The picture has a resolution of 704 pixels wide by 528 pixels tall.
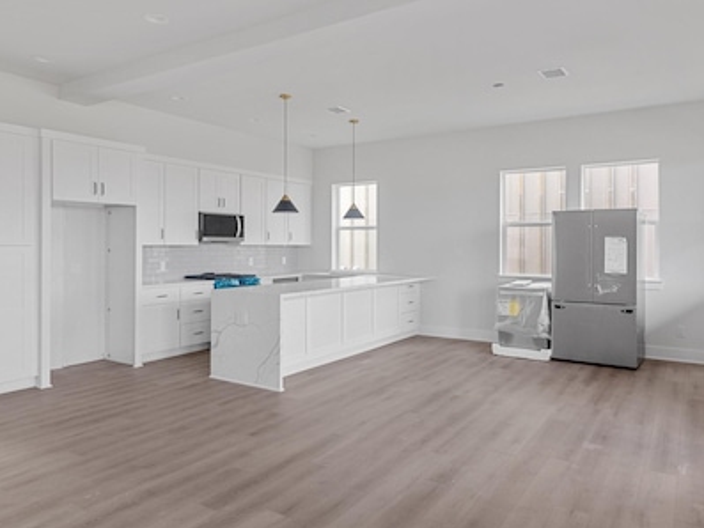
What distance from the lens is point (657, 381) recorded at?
5260mm

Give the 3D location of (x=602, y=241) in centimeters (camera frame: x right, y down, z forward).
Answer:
(275, -25, 590)

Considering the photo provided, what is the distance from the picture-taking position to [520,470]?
328 centimetres

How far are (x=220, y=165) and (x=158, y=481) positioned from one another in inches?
195

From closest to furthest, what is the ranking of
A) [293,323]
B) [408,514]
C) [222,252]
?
[408,514]
[293,323]
[222,252]

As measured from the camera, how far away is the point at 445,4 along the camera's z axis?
3279mm

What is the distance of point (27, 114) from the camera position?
5.39 meters

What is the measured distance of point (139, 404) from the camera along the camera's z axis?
465 centimetres

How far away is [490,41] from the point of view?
416cm

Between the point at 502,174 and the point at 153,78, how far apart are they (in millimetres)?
4524

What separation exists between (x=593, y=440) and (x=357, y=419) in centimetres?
167

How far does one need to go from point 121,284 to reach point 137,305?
354mm

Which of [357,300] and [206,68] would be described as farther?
[357,300]

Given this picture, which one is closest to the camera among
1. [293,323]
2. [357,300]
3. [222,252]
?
[293,323]

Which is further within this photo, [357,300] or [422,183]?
[422,183]

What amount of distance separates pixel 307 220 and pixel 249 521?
6.45 m

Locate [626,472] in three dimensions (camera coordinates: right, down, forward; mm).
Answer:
(1620, 1219, 3239)

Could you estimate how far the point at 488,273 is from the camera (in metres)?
7.34

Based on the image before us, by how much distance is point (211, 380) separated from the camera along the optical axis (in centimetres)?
545

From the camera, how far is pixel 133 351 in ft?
19.9

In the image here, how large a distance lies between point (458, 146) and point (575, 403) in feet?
13.4

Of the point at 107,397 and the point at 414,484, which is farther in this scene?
the point at 107,397

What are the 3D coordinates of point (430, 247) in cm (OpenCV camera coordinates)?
(114, -26, 786)
